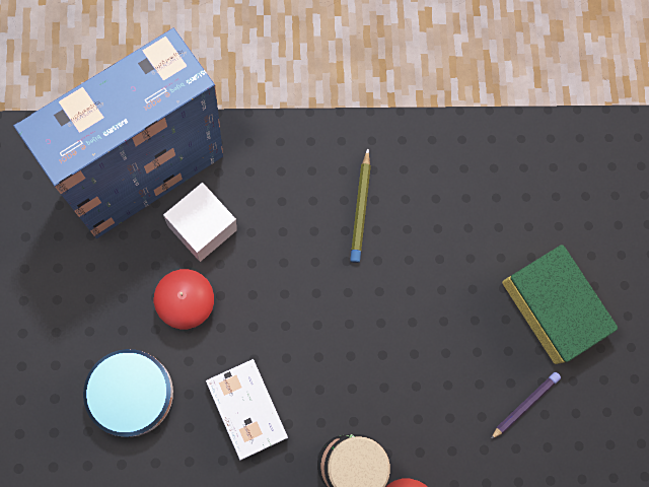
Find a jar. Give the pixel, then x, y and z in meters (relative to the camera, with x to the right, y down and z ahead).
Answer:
[353,462], at (0.026, 0.194, 0.809)

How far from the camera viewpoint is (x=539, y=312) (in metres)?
0.94

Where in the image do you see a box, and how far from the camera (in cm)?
(246, 409), 90.9 cm

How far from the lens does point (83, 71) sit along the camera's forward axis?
5.462 feet

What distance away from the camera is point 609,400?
3.151 ft

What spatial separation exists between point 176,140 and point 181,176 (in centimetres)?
10.7

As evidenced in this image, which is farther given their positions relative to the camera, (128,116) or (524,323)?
(524,323)

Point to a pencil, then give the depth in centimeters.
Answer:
[360,209], 97.3 centimeters

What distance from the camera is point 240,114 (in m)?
1.00

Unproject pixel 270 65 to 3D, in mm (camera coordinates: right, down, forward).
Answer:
(-101, -331, 1694)

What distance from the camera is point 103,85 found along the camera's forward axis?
0.77 m

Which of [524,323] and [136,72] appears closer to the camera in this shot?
[136,72]

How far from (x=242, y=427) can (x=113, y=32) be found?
1.02 metres

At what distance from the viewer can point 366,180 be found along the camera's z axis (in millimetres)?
980

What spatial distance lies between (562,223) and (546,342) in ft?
0.45

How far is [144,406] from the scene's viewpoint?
88.9 cm

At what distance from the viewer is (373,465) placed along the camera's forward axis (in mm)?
810

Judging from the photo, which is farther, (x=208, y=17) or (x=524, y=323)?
(x=208, y=17)

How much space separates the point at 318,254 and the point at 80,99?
0.31 metres

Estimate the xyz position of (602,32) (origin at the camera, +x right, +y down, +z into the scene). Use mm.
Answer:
(538, -406, 1759)
